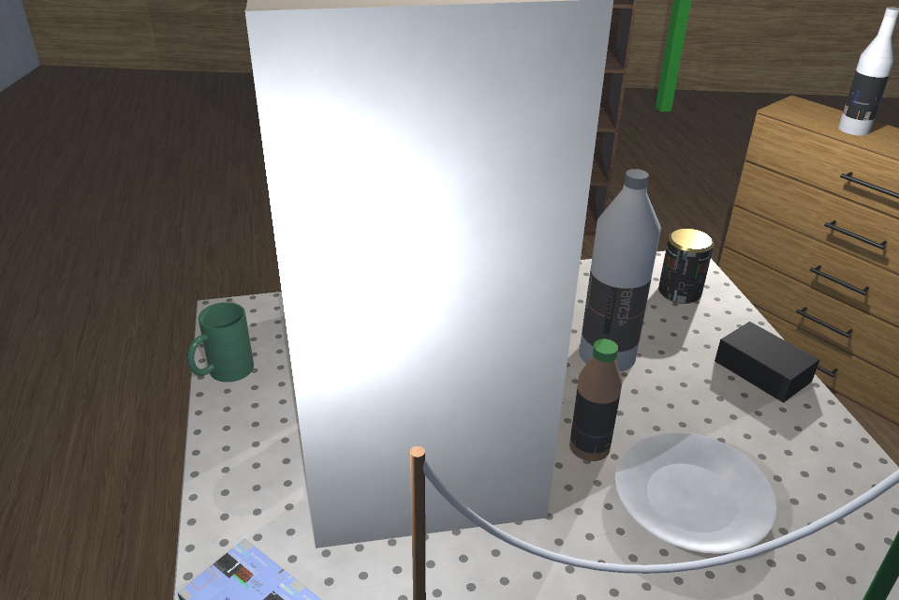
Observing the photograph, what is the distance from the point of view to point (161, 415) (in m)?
2.143

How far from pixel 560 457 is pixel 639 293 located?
0.260 metres

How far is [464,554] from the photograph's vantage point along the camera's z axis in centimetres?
93.5

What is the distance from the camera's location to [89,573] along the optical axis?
173.8 cm

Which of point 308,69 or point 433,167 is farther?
point 433,167

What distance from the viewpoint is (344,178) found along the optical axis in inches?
26.48

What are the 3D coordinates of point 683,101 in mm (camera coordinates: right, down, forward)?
(1200, -1017, 4075)

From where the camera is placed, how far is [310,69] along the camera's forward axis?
0.615 m

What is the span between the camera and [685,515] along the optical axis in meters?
0.982

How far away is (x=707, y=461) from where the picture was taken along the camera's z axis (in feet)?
3.445

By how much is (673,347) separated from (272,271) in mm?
1765

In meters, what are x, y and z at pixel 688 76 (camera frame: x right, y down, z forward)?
(1.258, -1.175, 4.173)

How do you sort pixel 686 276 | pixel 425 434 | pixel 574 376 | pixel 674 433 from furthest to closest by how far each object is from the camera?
1. pixel 686 276
2. pixel 574 376
3. pixel 674 433
4. pixel 425 434

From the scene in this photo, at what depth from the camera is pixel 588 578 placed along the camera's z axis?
910 mm

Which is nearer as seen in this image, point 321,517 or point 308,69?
point 308,69

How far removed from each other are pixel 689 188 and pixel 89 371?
2355mm

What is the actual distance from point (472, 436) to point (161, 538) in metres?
1.227
